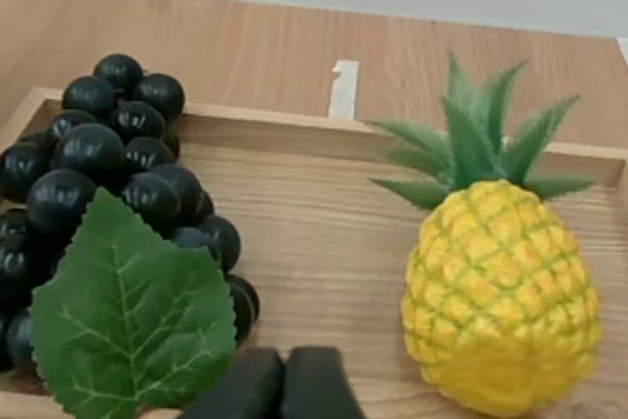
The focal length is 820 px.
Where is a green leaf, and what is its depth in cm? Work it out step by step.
Location: (133, 318)
Edge pixels: (76, 418), (181, 250)
Size in the image = √((181 - 76)² + (418 - 250)²) = 198 px
True size ≈ 5.0 cm
Depth = focal length · true size / size in the image = 820 · 5.0 / 198 = 20.7 cm
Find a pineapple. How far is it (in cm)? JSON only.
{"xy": [498, 300], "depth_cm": 21.7}
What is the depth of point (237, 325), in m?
0.245
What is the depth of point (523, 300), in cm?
21.7
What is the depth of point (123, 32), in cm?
43.8
